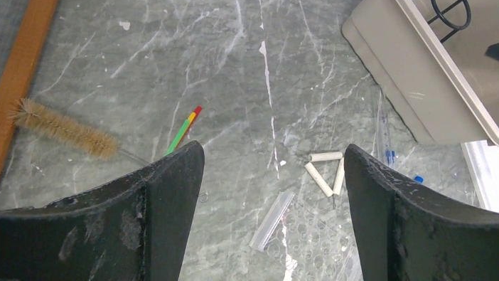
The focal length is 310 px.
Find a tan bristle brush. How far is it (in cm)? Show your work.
Position in the image: (34, 117)
Endpoints: (76, 147), (85, 124)
Size in pixels = sqrt((85 - 76)^2 + (147 - 124)^2) = 25 px
Physical size: about 2.4 cm
Depth = focal length * physical size / size in pixels = 310 * 2.4 / 25 = 29.8 cm
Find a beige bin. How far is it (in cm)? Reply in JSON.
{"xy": [463, 99], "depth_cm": 39.1}
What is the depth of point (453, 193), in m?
0.53
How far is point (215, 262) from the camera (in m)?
0.34
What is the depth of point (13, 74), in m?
0.29
